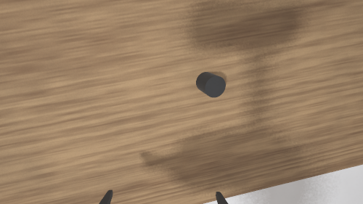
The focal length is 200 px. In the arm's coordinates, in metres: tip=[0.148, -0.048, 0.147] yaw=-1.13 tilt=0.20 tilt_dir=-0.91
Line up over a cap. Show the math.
Cap: at (210, 84)
Going straight down, the gripper lands at: (152, 149)
Error right in the image: about 0.039 m
Error up in the image: about 0.062 m
Image right, in the arm's axes = (cos(yaw), sin(yaw)) = (cos(-1.13), sin(-1.13)) = (0.427, -0.904)
Image up, in the arm's axes = (-sin(yaw), cos(yaw)) = (0.904, 0.427)
Move = error right * image right + error up * image up = 0.039 * (0.427, -0.904) + 0.062 * (0.904, 0.427) = (0.073, -0.009) m
New position = tip + move = (0.148, -0.048) + (0.073, -0.009) = (0.221, -0.057) m
Length of the move = sqrt(0.073^2 + (-0.009)^2) = 0.074 m
Lined up already (within 0.02 m)? 0.074 >= 0.02, so no
